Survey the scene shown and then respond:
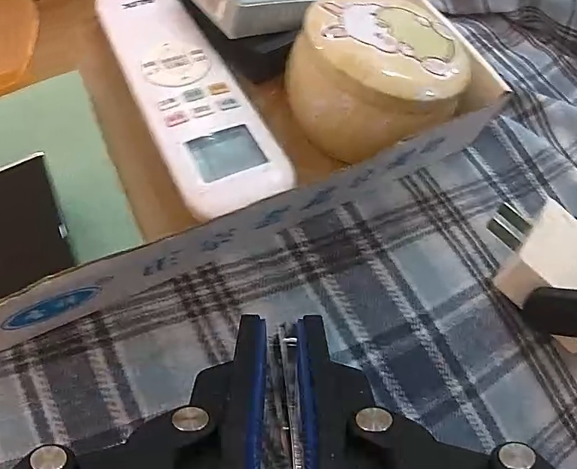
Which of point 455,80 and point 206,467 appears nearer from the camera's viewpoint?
point 206,467

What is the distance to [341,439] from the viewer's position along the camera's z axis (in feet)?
0.260

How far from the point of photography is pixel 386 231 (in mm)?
177

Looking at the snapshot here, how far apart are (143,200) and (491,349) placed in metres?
0.137

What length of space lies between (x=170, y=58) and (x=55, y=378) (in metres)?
0.130

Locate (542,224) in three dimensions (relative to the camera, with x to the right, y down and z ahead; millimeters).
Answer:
(100, -3, 163)

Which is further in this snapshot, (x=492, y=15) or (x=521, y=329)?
(x=492, y=15)

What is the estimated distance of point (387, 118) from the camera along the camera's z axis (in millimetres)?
158

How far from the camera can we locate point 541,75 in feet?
0.875

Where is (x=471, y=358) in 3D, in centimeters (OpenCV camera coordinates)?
(6.5, 4.5, 15.3)

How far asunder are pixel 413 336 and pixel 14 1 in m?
0.230

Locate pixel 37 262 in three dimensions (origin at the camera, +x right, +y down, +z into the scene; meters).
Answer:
(-0.067, 0.008, 0.110)

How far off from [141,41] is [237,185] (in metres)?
0.085

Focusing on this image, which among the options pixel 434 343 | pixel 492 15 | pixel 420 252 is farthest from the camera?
pixel 492 15

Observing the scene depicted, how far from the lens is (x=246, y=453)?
77 millimetres

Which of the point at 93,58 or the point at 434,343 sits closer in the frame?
the point at 434,343

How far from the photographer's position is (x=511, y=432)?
0.457 feet

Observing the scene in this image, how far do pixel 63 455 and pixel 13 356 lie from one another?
0.077 m

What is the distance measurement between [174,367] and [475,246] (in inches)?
4.93

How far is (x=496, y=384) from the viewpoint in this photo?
148 mm

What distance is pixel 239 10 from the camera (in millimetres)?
169

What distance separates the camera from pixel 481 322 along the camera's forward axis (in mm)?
162

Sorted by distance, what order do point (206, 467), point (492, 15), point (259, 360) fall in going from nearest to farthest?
1. point (206, 467)
2. point (259, 360)
3. point (492, 15)
